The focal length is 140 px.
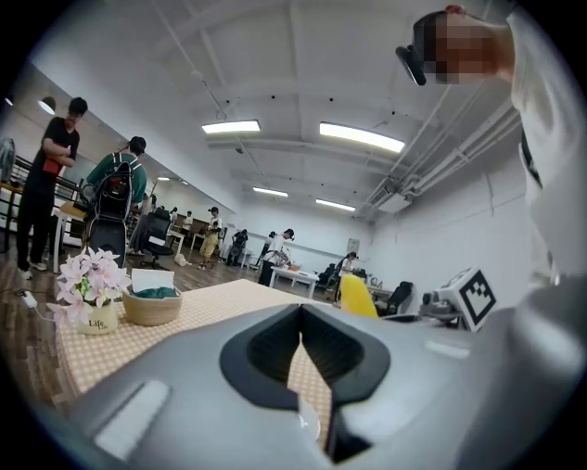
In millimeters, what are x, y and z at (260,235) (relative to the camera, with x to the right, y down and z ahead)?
(-1340, 1, 5518)

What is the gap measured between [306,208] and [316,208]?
1.321 feet

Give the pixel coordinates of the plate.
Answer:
[309, 419]

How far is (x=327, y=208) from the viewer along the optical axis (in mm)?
5235

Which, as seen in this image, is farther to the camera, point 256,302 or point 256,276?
point 256,276

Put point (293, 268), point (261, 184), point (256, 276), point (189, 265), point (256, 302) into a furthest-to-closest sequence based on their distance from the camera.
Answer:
point (261, 184)
point (256, 276)
point (189, 265)
point (293, 268)
point (256, 302)

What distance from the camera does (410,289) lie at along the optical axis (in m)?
2.18

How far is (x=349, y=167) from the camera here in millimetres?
3085

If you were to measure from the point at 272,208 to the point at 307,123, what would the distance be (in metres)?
3.64

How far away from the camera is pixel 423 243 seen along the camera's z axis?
7.266ft

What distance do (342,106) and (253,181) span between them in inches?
148.25

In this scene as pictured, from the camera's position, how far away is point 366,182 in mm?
3363

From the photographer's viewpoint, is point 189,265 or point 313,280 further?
point 189,265

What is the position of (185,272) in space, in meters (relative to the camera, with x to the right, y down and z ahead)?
(-2.468, 0.857, 2.708)

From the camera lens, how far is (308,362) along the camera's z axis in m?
0.36

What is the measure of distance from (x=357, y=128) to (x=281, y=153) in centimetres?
230.2

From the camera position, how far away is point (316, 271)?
5.12 metres

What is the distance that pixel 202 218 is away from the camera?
5.39 meters
